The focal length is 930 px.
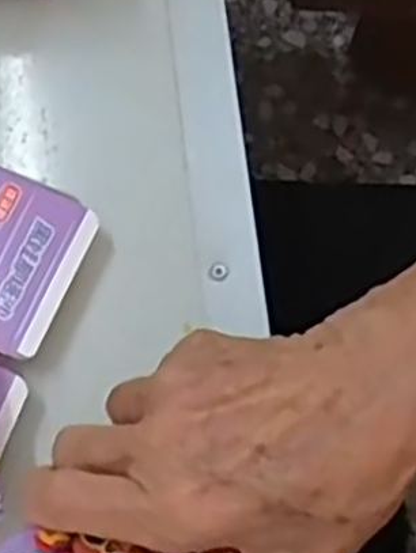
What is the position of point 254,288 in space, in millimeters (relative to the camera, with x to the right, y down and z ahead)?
(19, 5, 376)

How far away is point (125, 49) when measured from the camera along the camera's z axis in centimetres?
40.6

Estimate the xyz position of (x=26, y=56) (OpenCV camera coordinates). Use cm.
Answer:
(-8.0, -9.7, 40.2)

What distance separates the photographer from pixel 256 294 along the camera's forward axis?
375 mm

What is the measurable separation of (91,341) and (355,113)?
0.752 m

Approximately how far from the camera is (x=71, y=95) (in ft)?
1.310

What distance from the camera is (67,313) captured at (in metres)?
0.373

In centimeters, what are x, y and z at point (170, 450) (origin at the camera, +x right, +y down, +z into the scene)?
(-1.1, 5.2, 28.5)

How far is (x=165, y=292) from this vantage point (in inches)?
15.06

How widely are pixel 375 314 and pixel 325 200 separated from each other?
11.09 inches

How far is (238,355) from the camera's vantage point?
0.303m

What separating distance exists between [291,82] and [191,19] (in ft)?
2.226

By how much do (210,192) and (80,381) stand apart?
93 mm

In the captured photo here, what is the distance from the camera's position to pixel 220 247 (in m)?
0.382

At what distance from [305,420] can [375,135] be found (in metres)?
0.820

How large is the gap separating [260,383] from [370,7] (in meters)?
0.583

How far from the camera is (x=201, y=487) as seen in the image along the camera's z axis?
0.280 m

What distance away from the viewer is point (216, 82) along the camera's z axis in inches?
15.63
